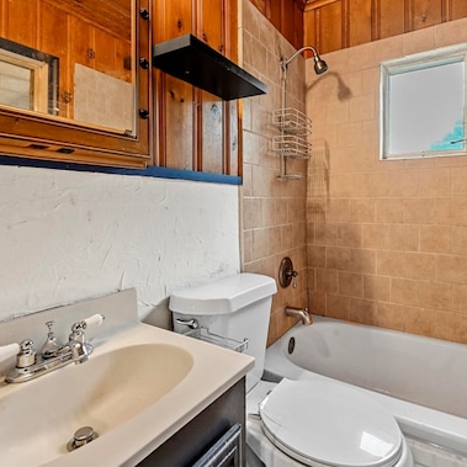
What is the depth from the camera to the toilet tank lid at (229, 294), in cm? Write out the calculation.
Opposite edges: (171, 311), (275, 281)
Physical size parallel to the image plane: about 39.1 cm
Size in pixels = sqrt((275 - 171)^2 + (311 - 281)^2) = 108 px
Focal length: about 330 px
Depth = focal length * physical size / size in pixels = 330 * 39.1 / 108 = 119.5 cm
